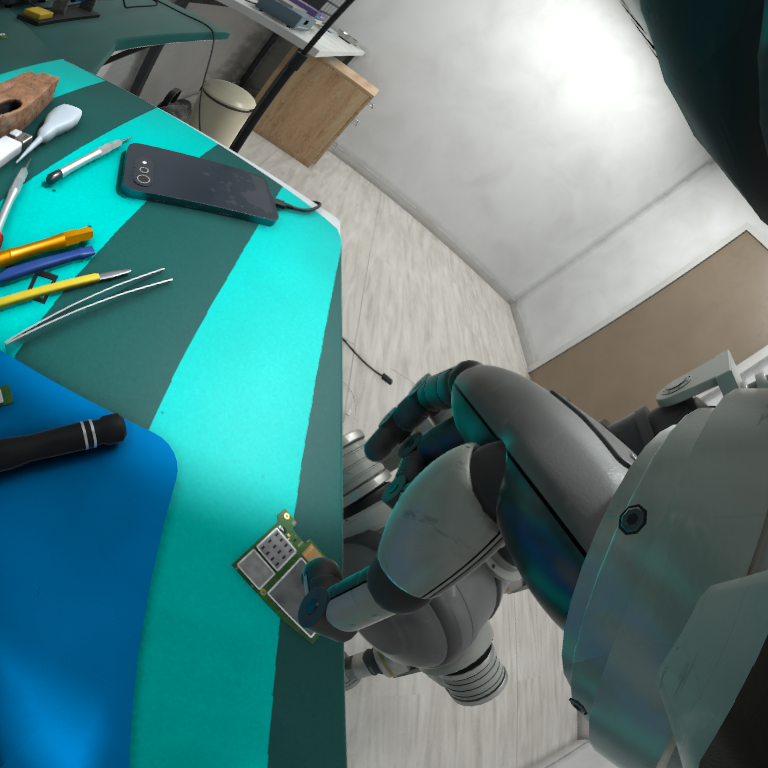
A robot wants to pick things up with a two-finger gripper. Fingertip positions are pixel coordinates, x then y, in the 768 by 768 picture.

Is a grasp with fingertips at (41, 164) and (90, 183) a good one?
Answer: Yes

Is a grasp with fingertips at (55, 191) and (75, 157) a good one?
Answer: No

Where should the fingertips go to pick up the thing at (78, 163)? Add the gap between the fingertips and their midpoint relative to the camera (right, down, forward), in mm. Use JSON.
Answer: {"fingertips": [[69, 151], [102, 175]], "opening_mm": 44, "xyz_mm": [-237, -176, 203]}

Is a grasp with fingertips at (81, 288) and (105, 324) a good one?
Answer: Yes

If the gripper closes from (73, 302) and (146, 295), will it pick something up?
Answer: No

